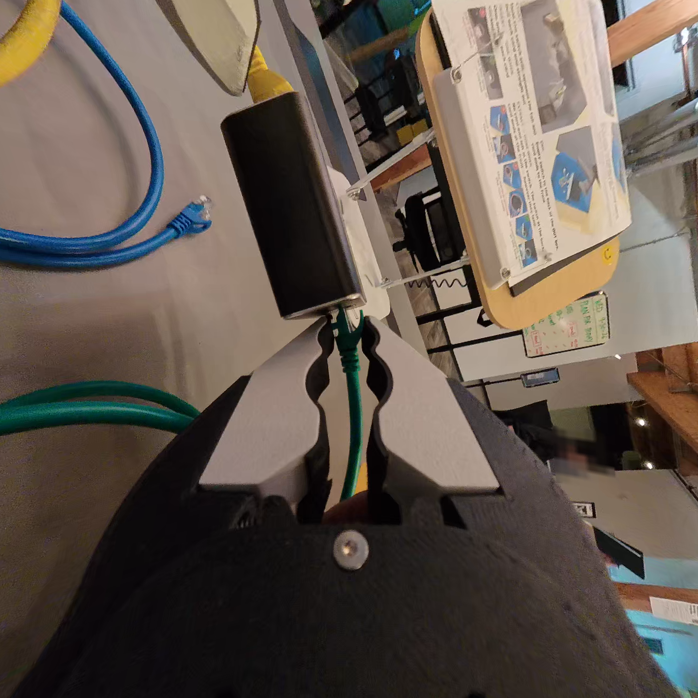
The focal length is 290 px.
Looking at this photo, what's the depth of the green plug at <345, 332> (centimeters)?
Approximately 12.3 centimeters
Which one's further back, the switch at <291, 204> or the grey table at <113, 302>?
The grey table
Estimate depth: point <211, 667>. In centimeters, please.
Approximately 3.8 centimeters
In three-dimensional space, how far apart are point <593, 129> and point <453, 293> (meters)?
Approximately 4.324 meters
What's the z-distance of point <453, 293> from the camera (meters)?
Approximately 4.442 meters
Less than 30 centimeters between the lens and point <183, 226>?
Yep
